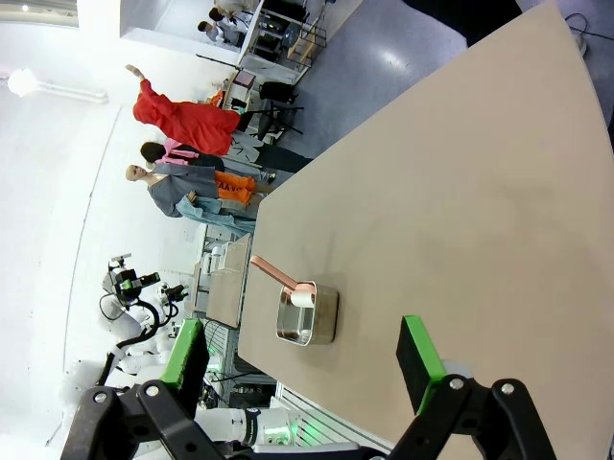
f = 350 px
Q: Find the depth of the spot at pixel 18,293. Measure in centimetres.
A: Roughly 356.0 centimetres.
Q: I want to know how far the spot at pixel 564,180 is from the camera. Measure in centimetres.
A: 29.5 centimetres or so.
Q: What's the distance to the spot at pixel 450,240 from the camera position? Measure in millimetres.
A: Approximately 438 millimetres.
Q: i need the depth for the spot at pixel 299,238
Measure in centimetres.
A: The depth is 90.2 centimetres.
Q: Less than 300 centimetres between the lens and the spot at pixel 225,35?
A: no
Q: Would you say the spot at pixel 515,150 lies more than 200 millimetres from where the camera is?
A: yes
